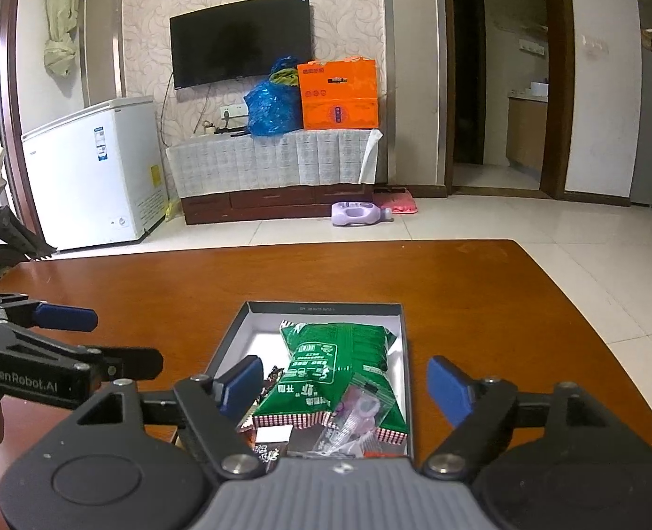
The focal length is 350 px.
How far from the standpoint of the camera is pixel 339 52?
216.9 centimetres

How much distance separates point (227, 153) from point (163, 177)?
2.620ft

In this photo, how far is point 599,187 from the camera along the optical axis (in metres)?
2.49

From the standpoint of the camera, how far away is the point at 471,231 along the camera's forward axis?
1973 mm

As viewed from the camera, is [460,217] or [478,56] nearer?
[460,217]

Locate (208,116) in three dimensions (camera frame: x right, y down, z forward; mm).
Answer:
(-902, -1134, 2395)

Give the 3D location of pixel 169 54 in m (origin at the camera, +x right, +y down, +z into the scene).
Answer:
(-1.206, -1.622, 2.121)

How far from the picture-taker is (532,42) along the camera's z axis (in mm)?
2810

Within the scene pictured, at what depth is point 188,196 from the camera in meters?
2.24

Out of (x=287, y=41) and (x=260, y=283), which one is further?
(x=287, y=41)

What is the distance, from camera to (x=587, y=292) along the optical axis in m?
1.32

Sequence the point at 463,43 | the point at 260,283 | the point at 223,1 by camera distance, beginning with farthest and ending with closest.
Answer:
1. the point at 463,43
2. the point at 223,1
3. the point at 260,283

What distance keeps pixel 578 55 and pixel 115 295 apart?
11.101ft

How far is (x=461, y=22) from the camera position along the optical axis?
2.85 meters

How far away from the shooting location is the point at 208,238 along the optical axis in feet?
6.87

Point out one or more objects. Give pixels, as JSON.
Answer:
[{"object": "clear packet", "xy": [357, 411]}, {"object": "green bag", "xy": [331, 369]}]

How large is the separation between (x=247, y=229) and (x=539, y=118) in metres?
2.85

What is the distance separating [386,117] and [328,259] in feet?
6.82
